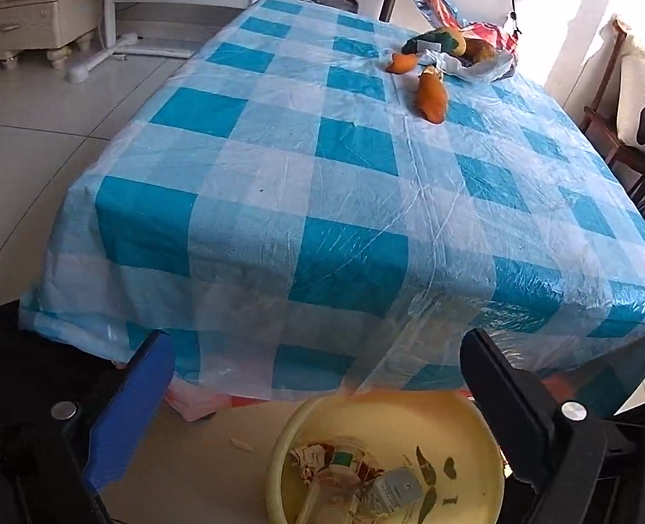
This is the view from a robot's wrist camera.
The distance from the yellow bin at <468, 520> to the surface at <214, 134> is 412 mm.
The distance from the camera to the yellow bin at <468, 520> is 286 mm.
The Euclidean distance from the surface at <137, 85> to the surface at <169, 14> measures 485 mm.
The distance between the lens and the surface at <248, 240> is 179 mm.
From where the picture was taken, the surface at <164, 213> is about 173 mm away.
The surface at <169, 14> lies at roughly 1211 mm from the camera.
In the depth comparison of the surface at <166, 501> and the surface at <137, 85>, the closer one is the surface at <166, 501>.
